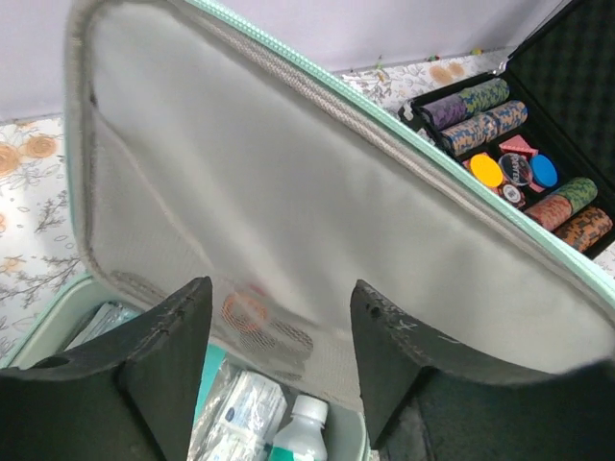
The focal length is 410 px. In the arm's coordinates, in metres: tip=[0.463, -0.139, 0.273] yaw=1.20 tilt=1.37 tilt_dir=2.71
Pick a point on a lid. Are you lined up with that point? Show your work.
Lid: pixel (308, 407)
Where the gripper would land if lowered vertically: (206, 384)
Offset right in the image ≈ 0.082 m
Offset up in the image ≈ -0.018 m
Image right, in the arm's axes = (cos(yaw), sin(yaw)) = (cos(1.20), sin(1.20)) = (0.362, 0.932)
Image up, in the arm's axes = (-sin(yaw), cos(yaw)) = (-0.932, 0.362)
Move = offset right * image right + offset up * image up = 0.082 * (0.362, 0.932) + (-0.018) * (-0.932, 0.362) = (0.046, 0.070) m
Target = tip + move = (0.463, -0.139) + (0.046, 0.070) = (0.509, -0.069) m
Distance to move = sqrt(0.046^2 + 0.070^2) = 0.084 m
Lined up (within 0.02 m)? 0.084 >= 0.02, so no
